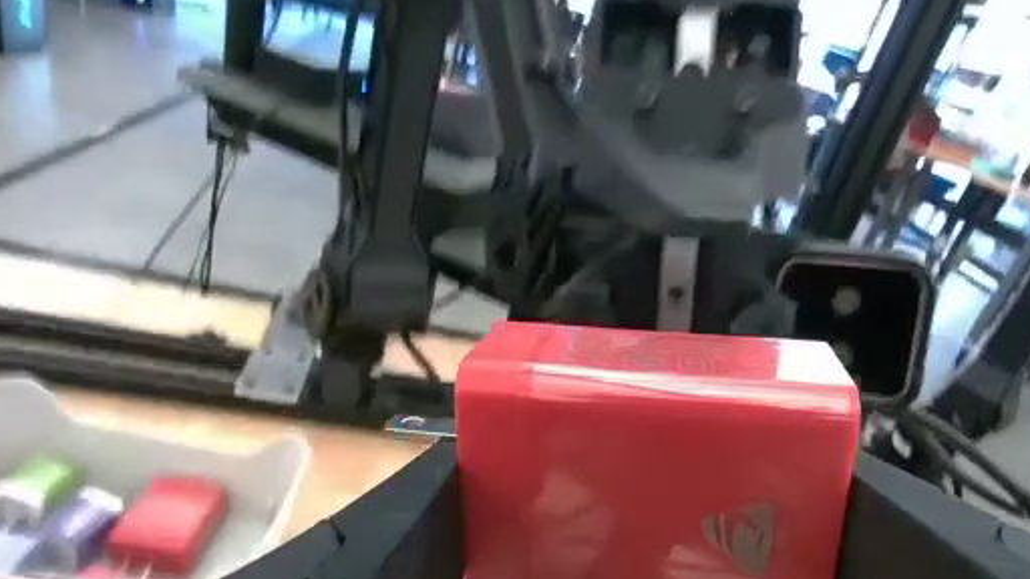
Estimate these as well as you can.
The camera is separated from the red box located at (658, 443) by 89 millimetres.
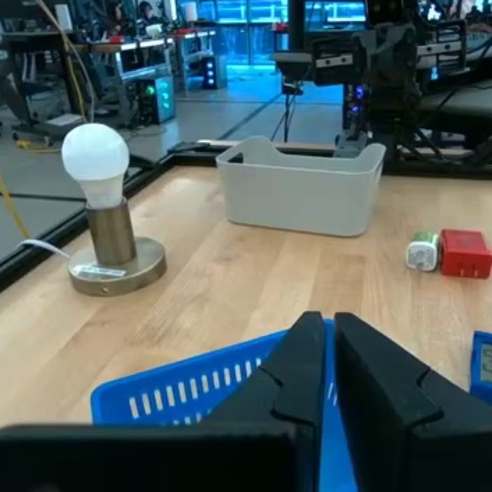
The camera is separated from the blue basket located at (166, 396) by 264 millimetres.
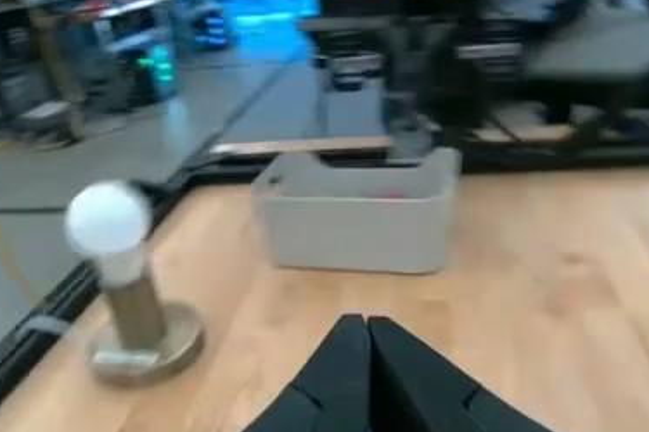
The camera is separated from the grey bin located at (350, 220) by 525 millimetres.
